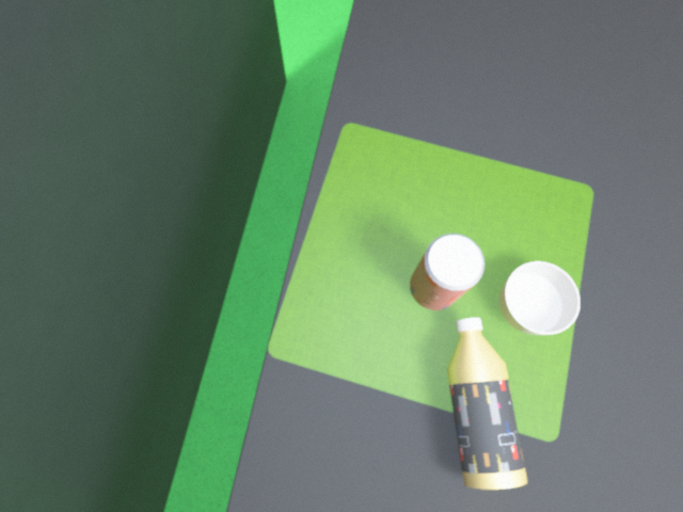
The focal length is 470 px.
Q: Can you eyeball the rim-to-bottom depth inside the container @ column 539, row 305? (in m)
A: 0.04
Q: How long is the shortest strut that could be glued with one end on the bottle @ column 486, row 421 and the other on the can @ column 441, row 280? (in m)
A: 0.02
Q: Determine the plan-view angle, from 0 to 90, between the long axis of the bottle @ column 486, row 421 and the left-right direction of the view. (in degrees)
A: 85
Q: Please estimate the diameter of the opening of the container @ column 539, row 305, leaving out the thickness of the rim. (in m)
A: 0.09
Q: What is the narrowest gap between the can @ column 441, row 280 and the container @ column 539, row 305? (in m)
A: 0.05
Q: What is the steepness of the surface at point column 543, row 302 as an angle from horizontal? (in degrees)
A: 0
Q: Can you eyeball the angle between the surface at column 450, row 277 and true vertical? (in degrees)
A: 90
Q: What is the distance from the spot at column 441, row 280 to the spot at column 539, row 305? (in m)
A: 0.19
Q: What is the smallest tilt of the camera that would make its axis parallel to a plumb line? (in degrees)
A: 18
